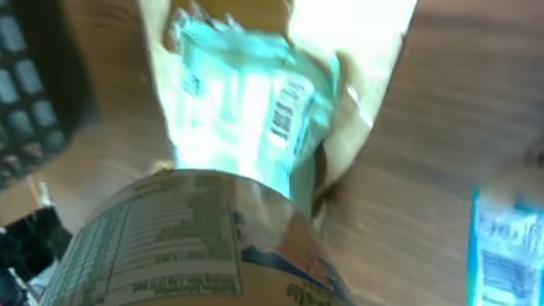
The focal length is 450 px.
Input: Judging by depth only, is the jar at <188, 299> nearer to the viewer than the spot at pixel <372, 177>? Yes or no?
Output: yes
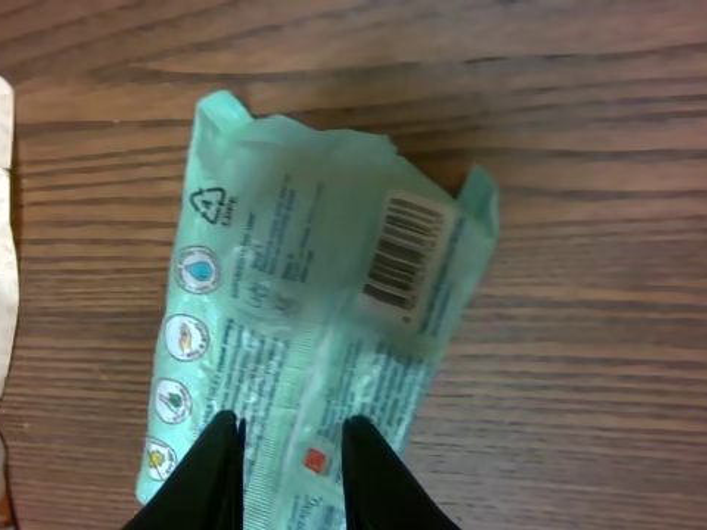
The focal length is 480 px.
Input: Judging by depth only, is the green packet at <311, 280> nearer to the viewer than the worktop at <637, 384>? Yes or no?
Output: yes
